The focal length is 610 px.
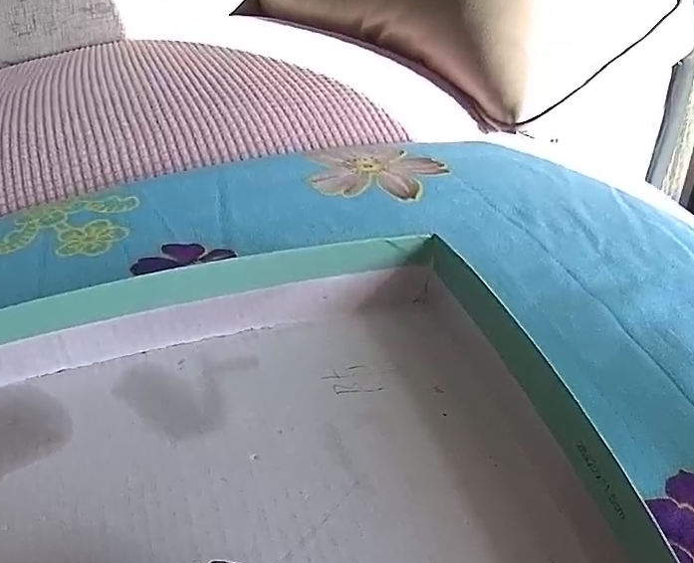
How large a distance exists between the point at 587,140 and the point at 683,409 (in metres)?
0.36

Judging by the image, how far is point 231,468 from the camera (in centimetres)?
17.7

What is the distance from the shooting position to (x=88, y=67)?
54.1 cm

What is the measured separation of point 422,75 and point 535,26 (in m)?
0.11

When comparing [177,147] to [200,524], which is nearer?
[200,524]

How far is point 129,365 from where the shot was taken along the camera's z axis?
0.21m

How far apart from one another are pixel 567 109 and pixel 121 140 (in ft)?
1.13

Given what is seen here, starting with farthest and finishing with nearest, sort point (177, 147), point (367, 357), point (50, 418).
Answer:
point (177, 147)
point (367, 357)
point (50, 418)

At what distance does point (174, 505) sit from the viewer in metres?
0.16

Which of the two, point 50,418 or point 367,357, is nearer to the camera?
point 50,418

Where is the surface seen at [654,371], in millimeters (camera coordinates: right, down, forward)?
(126, 28, 225)

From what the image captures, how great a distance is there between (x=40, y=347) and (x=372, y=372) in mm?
121

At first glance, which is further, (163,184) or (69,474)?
(163,184)

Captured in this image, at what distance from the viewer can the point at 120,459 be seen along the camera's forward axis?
176 mm

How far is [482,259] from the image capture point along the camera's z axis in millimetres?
283

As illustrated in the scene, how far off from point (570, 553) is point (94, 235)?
25.6 cm

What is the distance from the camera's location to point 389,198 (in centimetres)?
32.7

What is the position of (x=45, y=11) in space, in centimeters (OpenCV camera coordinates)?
(-31.5, -33.6, 59.7)

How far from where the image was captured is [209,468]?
0.578 ft

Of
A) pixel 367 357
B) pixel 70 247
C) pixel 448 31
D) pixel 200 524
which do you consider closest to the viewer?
pixel 200 524

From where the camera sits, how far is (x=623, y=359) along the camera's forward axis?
0.23 meters

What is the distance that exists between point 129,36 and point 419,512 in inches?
25.72

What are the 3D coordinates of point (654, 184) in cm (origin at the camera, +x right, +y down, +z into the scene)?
(33.5, -12.5, 60.6)
